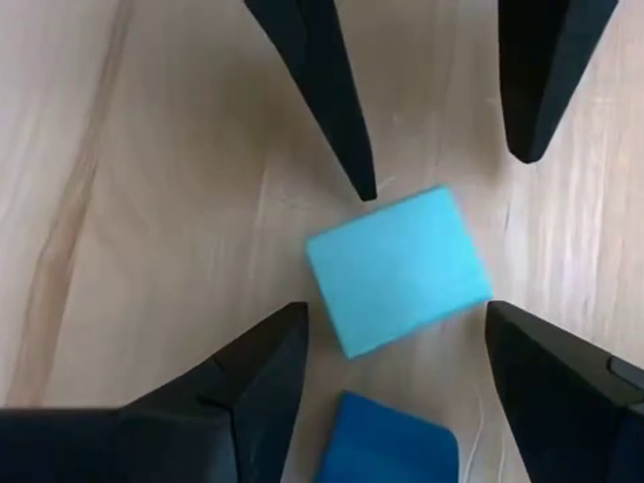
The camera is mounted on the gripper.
(1) how much to move the arm left or right and up or down so it lines up with the cylinder located at [388, 450]
(in cm)
Solution: 0 cm to the left; 3 cm down.
